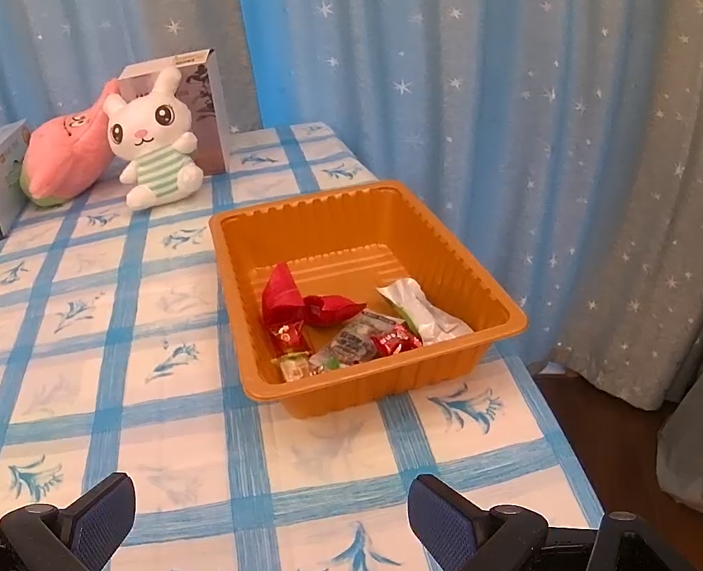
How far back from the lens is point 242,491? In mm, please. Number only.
350
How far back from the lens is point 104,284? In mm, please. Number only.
571
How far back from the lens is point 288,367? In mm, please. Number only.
427
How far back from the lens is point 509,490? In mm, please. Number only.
346
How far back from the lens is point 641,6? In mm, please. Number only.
822
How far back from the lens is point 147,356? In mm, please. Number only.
471
